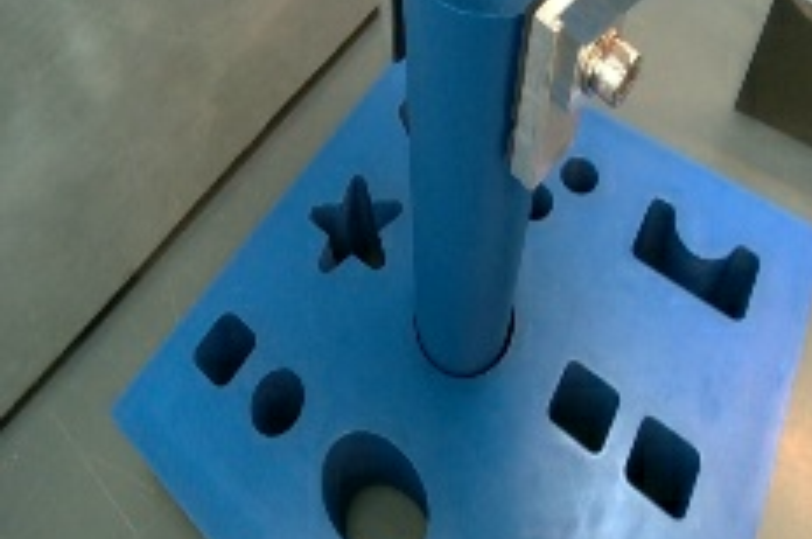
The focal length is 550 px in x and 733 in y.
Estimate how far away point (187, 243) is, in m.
0.334
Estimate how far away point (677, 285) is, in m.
0.263
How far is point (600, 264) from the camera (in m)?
0.247
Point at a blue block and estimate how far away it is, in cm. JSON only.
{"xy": [607, 481], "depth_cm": 20.1}
